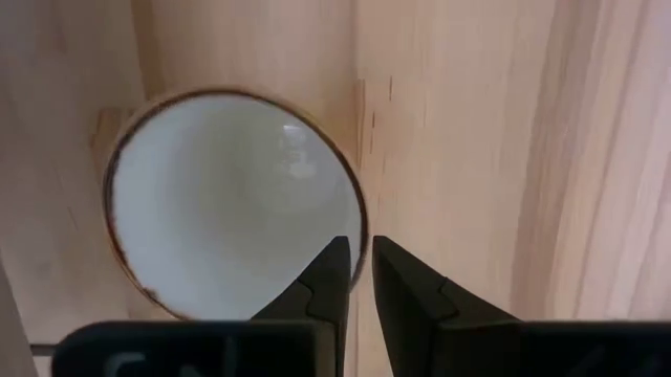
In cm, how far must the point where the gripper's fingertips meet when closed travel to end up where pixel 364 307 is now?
16.9

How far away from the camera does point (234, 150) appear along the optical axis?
0.200 meters

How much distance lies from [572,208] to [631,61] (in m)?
0.096

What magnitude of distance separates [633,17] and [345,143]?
0.183 m

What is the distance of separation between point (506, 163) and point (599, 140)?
0.059 m

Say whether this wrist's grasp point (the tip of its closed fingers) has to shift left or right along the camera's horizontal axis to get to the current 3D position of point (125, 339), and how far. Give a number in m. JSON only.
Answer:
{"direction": "left", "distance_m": 0.032}

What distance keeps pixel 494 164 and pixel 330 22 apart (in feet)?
0.458

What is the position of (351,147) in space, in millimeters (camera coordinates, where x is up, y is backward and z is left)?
(29, -226, -13)

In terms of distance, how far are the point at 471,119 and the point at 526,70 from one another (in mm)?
43

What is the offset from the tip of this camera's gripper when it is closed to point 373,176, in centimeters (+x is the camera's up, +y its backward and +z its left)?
(2.8, -12.2, -1.8)

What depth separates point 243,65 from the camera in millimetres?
215

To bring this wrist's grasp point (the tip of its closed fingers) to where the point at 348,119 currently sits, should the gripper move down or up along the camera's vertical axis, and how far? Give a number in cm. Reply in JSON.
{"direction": "up", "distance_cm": 6.4}

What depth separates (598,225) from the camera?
0.765 ft

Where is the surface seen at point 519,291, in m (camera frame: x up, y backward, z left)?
(-0.076, -0.251, -0.140)

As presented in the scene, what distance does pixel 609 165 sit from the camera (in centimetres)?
22.1

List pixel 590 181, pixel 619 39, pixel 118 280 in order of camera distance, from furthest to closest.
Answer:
pixel 118 280
pixel 590 181
pixel 619 39

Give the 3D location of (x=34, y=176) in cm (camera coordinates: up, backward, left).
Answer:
(1.0, -24.4, 21.8)

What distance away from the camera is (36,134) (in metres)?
0.235

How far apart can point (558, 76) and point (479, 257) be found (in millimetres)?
129

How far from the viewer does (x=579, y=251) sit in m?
0.240

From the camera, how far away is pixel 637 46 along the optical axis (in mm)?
199

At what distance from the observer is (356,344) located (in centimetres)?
27.2

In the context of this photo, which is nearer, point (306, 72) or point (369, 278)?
point (306, 72)

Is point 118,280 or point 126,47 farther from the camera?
point 118,280

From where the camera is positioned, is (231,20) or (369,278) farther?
(369,278)

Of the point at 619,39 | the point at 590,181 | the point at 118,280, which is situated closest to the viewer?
the point at 619,39

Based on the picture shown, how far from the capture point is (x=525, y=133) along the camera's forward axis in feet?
0.713
